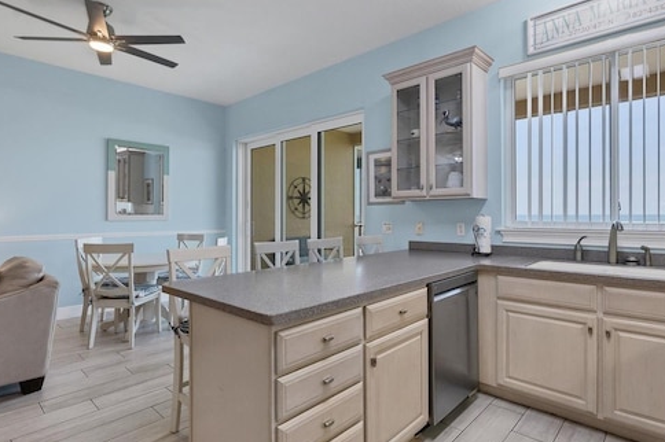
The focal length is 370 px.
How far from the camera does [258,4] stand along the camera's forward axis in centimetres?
293

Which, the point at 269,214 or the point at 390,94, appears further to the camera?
the point at 269,214

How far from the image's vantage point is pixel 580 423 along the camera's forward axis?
1.97m

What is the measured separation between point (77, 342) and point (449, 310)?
3.42 m

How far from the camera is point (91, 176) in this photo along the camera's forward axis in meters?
4.54

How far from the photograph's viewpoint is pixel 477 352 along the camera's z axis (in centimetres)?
225

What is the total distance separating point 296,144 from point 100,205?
2412 mm

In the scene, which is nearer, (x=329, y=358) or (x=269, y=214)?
(x=329, y=358)

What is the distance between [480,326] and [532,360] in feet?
1.08

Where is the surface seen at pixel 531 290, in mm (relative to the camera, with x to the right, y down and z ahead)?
(1125, 391, 2040)

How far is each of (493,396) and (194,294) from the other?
1927 millimetres

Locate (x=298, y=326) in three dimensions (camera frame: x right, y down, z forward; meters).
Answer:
(-0.11, 0.36, 1.28)

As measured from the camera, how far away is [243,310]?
1262 mm

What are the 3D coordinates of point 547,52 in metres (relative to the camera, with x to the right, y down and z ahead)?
(1.50, -1.17, 2.49)

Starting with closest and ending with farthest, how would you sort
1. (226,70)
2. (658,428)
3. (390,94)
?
(658,428)
(390,94)
(226,70)

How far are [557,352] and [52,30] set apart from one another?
4591 mm

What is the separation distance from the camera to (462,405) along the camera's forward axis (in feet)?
7.20

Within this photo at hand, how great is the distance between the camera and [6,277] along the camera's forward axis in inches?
105

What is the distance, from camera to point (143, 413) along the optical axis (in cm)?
227

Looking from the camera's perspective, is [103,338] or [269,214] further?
[269,214]

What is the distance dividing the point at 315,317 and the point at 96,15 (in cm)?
299

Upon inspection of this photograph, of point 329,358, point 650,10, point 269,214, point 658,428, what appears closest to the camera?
point 329,358

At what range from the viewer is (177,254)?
2126 mm
